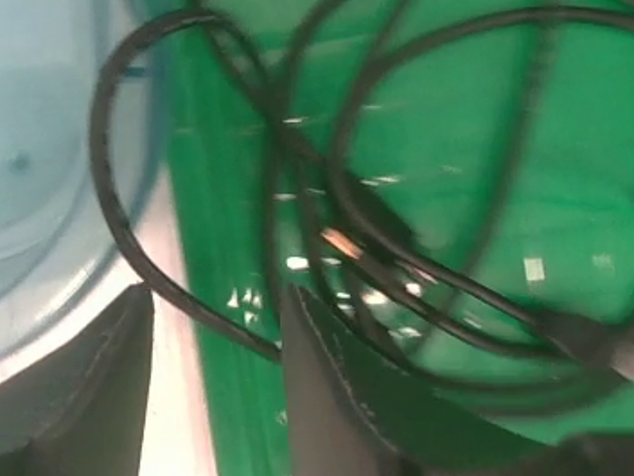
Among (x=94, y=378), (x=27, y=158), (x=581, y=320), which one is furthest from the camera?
(x=581, y=320)

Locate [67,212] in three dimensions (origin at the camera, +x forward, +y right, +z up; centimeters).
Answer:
(25.5, -9.4, 0.9)

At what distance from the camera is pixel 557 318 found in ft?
0.884

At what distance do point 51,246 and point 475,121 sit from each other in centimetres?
16.7

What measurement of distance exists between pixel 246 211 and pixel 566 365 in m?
0.131

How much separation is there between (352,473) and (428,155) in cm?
20.5

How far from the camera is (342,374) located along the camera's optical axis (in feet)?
0.324

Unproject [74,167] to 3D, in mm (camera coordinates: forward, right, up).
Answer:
(251, -90, 26)

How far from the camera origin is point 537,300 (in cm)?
27.7

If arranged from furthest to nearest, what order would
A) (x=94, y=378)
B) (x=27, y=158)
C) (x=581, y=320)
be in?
(x=581, y=320)
(x=27, y=158)
(x=94, y=378)

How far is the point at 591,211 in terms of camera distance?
27.9 cm

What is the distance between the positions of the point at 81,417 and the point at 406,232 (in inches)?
7.67

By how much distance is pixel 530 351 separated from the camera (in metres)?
0.268

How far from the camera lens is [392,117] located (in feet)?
0.879

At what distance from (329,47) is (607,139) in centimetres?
11.0

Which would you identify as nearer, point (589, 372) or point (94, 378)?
point (94, 378)

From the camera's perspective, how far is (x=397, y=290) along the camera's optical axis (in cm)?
25.7

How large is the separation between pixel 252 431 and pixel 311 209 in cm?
8.5

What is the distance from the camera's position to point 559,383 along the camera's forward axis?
0.893 feet

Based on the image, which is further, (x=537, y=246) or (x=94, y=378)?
(x=537, y=246)

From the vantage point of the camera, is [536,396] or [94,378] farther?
[536,396]

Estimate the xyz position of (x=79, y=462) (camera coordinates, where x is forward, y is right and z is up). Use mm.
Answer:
(77, -27, -26)

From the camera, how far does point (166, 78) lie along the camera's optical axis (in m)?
0.247
